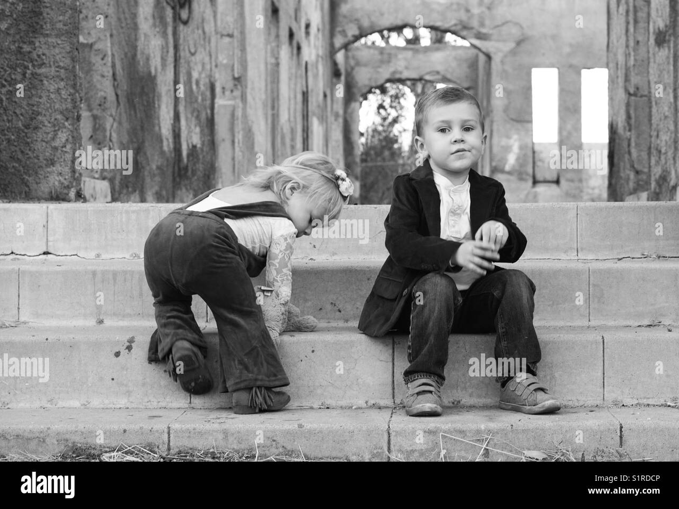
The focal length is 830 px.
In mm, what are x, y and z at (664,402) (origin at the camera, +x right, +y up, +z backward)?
(1168, -533, -2989)

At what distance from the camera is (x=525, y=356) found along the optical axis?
2.88m

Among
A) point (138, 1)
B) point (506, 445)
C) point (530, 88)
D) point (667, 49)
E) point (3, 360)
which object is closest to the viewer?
point (506, 445)

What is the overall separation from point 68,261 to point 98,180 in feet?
6.83

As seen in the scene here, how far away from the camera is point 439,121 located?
3.05m

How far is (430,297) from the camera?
2875mm

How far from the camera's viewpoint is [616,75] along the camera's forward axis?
686 centimetres

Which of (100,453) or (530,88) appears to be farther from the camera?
(530,88)

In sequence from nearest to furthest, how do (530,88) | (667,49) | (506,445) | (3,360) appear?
(506,445), (3,360), (667,49), (530,88)

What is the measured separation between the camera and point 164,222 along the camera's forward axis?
2.98 meters

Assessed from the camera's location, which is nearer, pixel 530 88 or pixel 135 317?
pixel 135 317

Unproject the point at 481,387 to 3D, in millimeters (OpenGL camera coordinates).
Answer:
(521, -489, -3046)

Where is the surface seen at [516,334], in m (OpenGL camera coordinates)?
(0.62, -0.28, -2.90)

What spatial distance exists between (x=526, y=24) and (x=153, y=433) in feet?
45.5

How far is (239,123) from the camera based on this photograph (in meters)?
8.06

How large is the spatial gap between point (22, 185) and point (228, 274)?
2.92 m

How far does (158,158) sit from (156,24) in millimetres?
1122

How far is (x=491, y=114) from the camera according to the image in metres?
15.1

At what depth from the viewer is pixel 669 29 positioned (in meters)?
5.01

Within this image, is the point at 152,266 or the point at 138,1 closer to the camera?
the point at 152,266

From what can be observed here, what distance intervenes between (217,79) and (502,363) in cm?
560

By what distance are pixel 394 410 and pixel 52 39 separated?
3.60 metres
